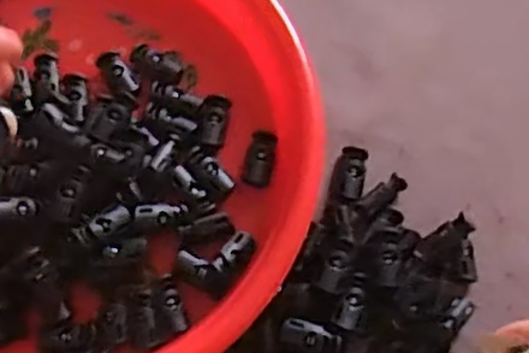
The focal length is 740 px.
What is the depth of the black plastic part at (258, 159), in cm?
36.7
